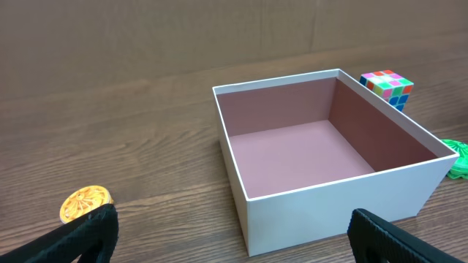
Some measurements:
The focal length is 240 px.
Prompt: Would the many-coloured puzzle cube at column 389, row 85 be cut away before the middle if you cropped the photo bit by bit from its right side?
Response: Yes.

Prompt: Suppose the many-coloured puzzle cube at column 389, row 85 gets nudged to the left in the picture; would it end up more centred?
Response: Yes.

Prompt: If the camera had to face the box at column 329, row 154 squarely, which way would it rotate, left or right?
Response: Right.

